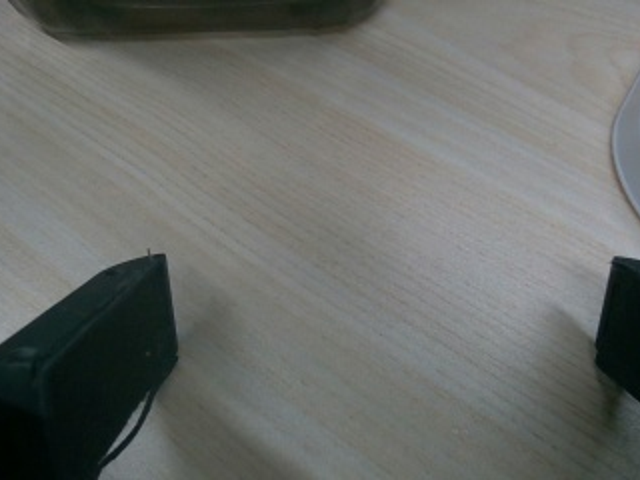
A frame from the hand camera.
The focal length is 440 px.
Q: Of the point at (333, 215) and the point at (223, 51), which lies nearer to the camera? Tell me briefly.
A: The point at (333, 215), it seems.
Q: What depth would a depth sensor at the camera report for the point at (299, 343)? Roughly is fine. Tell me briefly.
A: It's 4 inches away.
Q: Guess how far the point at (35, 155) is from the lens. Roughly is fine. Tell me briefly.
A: 5 inches.
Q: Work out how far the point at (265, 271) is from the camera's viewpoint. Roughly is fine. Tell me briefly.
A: 4 inches, roughly.
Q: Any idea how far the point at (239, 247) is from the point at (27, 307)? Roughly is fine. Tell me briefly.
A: That's roughly 2 inches.
